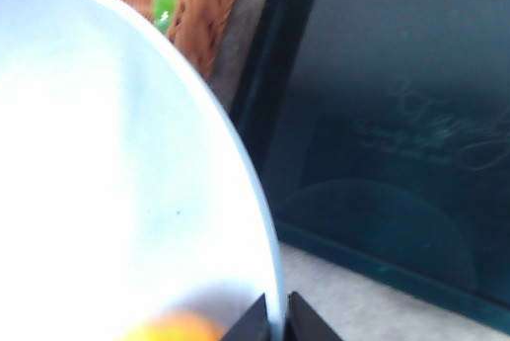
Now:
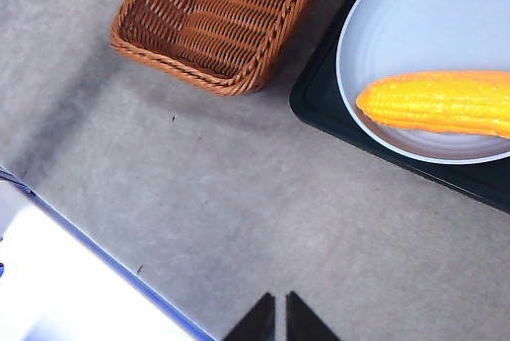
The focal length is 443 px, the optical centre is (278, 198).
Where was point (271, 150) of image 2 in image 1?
hidden
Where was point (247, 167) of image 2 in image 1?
hidden
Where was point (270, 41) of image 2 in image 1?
hidden
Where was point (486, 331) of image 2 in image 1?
out of view
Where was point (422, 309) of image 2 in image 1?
out of view
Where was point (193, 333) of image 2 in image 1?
out of view
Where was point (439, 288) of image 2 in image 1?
out of view
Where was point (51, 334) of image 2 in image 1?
out of view
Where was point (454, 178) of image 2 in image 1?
[450, 300]
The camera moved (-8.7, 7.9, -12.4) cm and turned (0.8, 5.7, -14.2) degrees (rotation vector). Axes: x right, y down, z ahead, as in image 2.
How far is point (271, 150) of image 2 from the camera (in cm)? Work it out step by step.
Same point in image 1: hidden, so can't triangulate
Depth by eye ≈ 40.9 cm
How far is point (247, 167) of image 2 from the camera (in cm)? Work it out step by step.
Same point in image 1: hidden, so can't triangulate
Depth by eye ≈ 41.4 cm
